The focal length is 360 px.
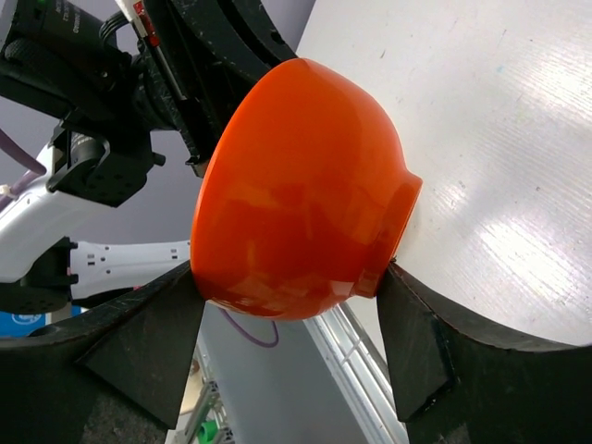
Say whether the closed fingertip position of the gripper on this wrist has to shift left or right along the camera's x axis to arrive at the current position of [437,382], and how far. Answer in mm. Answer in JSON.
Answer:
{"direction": "right", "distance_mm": 35}

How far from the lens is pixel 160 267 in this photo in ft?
1.66

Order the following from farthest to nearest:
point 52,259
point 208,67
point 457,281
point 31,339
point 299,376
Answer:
point 299,376
point 52,259
point 457,281
point 208,67
point 31,339

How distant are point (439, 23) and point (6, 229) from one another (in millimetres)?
504

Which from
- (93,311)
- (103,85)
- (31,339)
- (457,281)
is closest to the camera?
(31,339)

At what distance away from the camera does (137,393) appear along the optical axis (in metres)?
0.09

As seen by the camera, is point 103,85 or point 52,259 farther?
point 52,259

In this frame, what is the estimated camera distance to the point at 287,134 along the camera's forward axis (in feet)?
0.37

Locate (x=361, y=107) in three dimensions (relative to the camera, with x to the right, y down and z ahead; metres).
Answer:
(0.021, -0.040, 0.128)

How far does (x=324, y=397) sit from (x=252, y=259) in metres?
0.53

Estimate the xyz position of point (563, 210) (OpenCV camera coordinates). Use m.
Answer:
(0.229, -0.009, 0.316)

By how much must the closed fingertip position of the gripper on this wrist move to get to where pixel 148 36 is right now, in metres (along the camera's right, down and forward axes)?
(-0.073, -0.112, 0.034)

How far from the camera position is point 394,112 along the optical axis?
47.6cm

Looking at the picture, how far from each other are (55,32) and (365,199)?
0.21 m

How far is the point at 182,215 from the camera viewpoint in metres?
0.86

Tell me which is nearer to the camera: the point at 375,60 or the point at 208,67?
the point at 208,67

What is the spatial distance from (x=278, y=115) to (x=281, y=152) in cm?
1.2

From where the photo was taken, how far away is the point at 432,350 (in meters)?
0.08

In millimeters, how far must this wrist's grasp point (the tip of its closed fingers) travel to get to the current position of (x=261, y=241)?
38

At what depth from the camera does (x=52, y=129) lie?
2.096 feet

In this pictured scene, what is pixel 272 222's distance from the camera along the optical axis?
0.11 metres

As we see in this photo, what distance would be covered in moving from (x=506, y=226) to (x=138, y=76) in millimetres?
345

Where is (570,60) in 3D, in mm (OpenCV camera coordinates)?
(234, -140, 315)

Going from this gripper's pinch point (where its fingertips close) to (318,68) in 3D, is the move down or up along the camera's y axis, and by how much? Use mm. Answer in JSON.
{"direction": "up", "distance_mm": 73}

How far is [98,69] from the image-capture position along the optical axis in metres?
0.23

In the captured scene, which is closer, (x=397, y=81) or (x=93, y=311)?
(x=93, y=311)

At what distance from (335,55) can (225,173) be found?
21.17 inches
